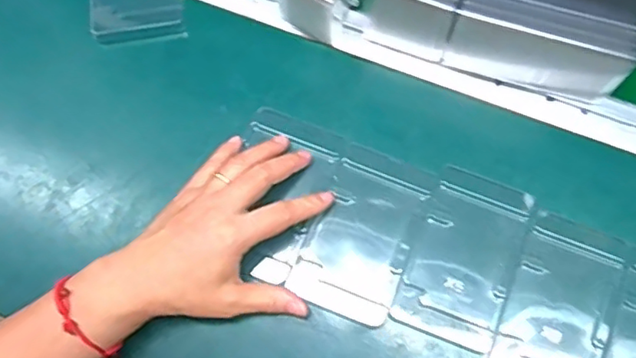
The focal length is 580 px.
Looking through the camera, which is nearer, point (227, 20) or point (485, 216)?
point (485, 216)

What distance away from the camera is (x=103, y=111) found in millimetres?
506

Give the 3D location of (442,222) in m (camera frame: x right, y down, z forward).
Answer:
(0.097, 0.034, 0.445)

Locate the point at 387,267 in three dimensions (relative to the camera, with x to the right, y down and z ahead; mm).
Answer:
(53, 68, 442)

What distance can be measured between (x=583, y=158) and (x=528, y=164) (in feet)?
0.152

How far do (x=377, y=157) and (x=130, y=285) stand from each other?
20.3cm

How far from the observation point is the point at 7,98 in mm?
514

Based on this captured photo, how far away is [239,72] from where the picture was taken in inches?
19.65

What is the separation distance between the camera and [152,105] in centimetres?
50.1

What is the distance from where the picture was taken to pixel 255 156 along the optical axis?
0.448 m

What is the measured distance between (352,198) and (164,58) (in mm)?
203

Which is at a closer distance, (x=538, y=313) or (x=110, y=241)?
(x=538, y=313)

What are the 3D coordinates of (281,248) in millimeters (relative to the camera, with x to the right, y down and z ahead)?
(-27, 53, 448)

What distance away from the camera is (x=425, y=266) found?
44.0 cm

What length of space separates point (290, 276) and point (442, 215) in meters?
0.126

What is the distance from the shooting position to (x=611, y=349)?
41.1 centimetres

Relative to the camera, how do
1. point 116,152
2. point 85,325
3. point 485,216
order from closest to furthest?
point 85,325 < point 485,216 < point 116,152

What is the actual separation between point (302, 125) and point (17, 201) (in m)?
0.232

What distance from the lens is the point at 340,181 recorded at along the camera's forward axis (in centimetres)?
46.1

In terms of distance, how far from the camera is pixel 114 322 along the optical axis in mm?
407

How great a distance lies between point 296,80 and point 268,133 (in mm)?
56

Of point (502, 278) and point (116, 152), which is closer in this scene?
point (502, 278)

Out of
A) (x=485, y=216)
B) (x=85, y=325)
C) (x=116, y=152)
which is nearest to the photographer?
(x=85, y=325)
